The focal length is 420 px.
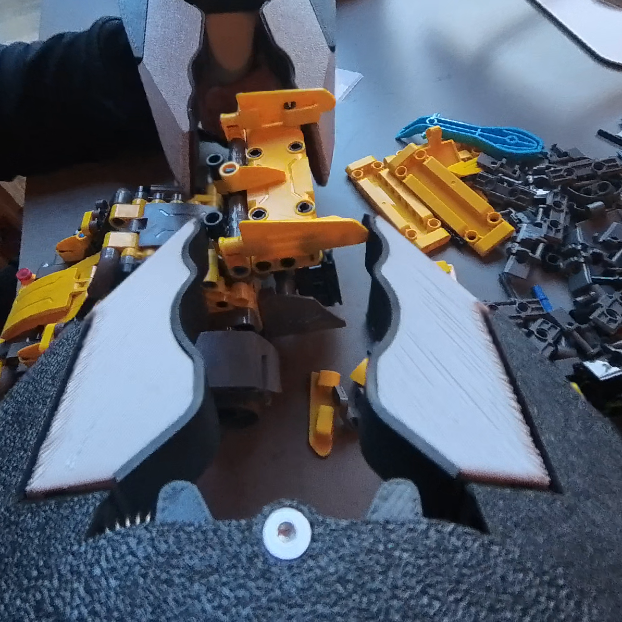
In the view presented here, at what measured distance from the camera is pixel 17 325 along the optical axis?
202mm

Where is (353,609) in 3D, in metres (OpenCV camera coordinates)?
(0.004, 0.032, 0.050)

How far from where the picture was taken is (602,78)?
12.63 inches

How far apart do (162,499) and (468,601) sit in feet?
0.13

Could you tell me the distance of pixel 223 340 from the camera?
6.60 inches

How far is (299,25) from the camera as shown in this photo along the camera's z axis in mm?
181

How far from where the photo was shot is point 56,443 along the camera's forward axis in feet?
0.22

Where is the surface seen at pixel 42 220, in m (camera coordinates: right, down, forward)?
(-0.208, -0.071, 0.306)

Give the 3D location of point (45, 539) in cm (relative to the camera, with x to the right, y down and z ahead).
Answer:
(-3.5, 2.9, 5.6)

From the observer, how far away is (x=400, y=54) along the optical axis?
1.207 ft

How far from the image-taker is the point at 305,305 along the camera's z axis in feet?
0.61

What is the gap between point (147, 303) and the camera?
0.09 meters

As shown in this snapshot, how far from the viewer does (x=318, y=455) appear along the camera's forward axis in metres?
0.20
